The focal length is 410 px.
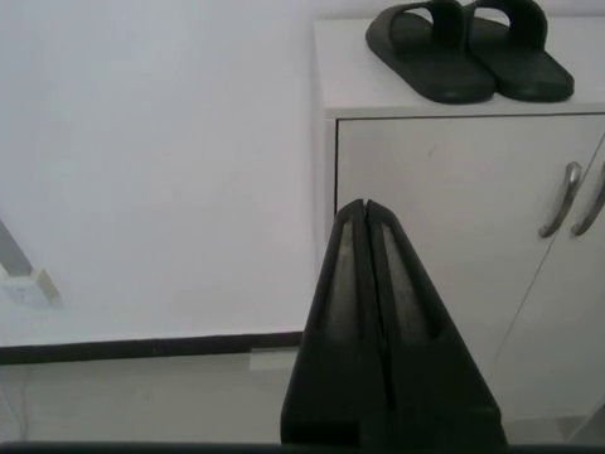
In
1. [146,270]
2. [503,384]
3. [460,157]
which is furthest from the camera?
[146,270]

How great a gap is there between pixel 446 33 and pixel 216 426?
3.073ft

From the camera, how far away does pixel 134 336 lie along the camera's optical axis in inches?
41.18

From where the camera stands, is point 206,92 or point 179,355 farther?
point 179,355

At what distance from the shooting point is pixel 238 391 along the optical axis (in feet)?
3.362

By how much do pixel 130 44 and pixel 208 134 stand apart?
16.9 cm

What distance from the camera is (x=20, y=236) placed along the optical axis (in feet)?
2.744

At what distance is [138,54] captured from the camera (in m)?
0.633

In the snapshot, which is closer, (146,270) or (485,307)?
(485,307)

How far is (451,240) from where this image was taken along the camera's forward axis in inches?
18.20

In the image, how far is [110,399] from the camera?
3.363 feet

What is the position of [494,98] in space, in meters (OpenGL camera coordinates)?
(0.174, 0.116, -0.363)

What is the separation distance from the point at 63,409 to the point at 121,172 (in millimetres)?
644

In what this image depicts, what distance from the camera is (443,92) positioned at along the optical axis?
348 mm

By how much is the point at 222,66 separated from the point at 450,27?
35.5 cm

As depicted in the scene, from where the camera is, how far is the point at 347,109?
13.68 inches

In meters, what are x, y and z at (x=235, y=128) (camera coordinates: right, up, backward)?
(-0.112, 0.166, -0.703)
